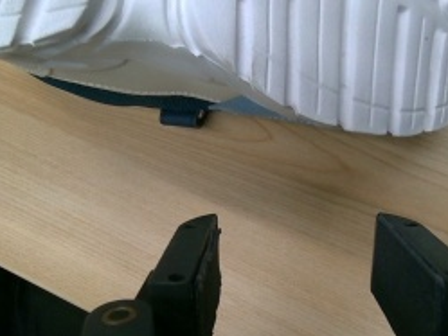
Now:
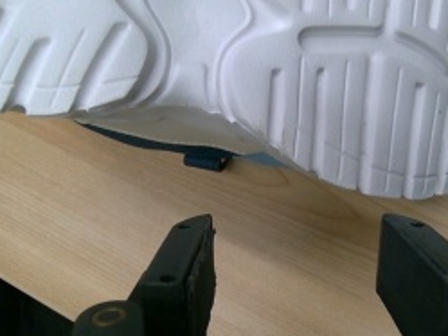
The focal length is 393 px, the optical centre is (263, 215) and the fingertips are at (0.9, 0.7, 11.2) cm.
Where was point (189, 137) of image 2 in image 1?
[159, 85]
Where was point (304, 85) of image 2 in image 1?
[275, 10]
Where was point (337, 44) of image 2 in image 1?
out of view
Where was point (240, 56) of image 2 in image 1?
out of view
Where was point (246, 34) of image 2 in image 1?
out of view
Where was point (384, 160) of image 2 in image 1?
[366, 93]
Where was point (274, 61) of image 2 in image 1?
out of view
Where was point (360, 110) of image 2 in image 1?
[338, 38]
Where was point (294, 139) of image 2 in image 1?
[265, 70]
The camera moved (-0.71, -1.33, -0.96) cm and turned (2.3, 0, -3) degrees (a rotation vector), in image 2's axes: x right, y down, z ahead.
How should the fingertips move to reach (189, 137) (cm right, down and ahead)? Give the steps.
In image 1: (159, 85)
Lens distortion: small
With the camera's turn undone = (159, 85) rotated by (-2.3, 0, 3) degrees = (167, 97)
Parallax in y = 97 - 137 = -40 px
Pixels from centre = 97 - 215 = -118 px
Depth = (focal length * move down - pixels from centre * move ahead) / parallax = (393 * (-1.33) - (-118) * (-0.96)) / (-40) = (-522.69 - 113.28) / (-40) = -635.97 / (-40) = 15.9 cm
Right of the camera = (x - centre x) * depth / focal length = (189 - 263) * 15.9 / 393 = -3.0 cm
Down from the camera = (y - centre y) * depth / focal length = (137 - 215) * 15.9 / 393 = -3.2 cm
Offset = (right, down, depth) - fingertips = (-3.0, -3.2, 15.9) - (0.9, 0.7, 11.2) = (-3.9, -3.9, 4.7) cm
Is that point where the fingertips would close? no
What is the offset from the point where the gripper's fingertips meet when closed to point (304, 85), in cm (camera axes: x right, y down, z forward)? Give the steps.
In image 1: (275, 10)
Lens distortion: small
With the camera's turn undone = (275, 10) rotated by (-2.3, 0, 3) degrees = (285, 31)
Parallax in y = 31 - 85 = -54 px
Pixels from centre = 31 - 215 = -184 px
Depth = (focal length * move down - pixels from centre * move ahead) / parallax = (393 * (-1.33) - (-184) * (-0.96)) / (-54) = (-522.69 - 176.64) / (-54) = -699.33 / (-54) = 13.0 cm
Right of the camera = (x - centre x) * depth / focal length = (304 - 263) * 13.0 / 393 = 1.4 cm
Down from the camera = (y - centre y) * depth / focal length = (85 - 215) * 13.0 / 393 = -4.3 cm
Offset = (right, down, depth) - fingertips = (1.4, -4.3, 13.0) - (0.9, 0.7, 11.2) = (0.5, -5.0, 1.8) cm
Is that point where the fingertips would close? no
